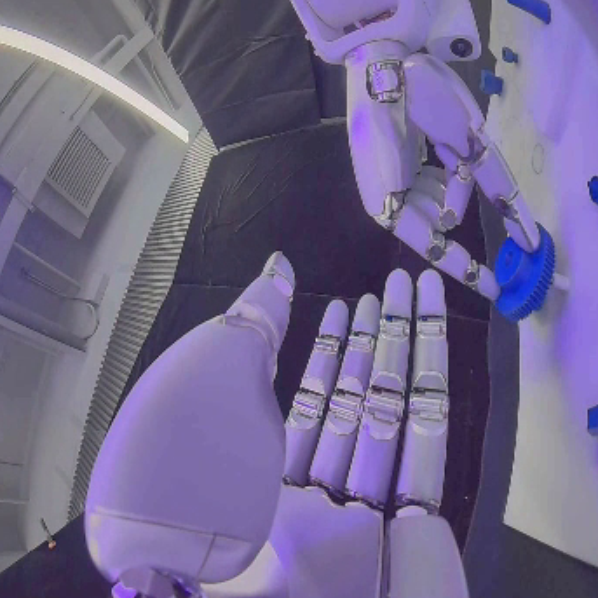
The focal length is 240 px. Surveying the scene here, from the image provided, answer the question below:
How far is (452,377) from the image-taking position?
598 mm

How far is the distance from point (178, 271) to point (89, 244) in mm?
1360

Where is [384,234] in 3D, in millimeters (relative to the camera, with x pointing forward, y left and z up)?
(807, -298, 183)

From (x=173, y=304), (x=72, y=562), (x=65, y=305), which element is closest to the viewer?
(x=72, y=562)

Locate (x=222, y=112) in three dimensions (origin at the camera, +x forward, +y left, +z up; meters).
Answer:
(1.193, 0.399, 0.877)

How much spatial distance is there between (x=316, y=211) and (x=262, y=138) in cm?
62.1

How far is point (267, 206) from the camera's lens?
104.6 cm

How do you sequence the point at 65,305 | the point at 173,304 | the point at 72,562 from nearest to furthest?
1. the point at 72,562
2. the point at 173,304
3. the point at 65,305

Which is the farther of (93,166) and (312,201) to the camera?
(93,166)

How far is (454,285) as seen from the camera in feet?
2.236

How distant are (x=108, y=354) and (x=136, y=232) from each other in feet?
2.714

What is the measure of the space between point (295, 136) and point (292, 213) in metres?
0.442

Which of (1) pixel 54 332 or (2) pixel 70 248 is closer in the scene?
(1) pixel 54 332

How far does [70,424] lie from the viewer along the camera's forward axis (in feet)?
3.682

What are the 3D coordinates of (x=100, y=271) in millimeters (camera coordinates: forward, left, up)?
(1524, 1619, 253)

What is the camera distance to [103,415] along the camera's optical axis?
1.076 metres

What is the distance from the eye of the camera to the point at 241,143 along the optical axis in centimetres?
132.3

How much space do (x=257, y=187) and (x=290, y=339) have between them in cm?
66.6

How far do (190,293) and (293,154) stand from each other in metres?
0.745

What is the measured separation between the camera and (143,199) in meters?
1.749

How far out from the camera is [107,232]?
1638 mm

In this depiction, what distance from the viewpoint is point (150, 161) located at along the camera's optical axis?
1.932 m

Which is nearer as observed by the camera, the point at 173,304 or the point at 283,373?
the point at 283,373
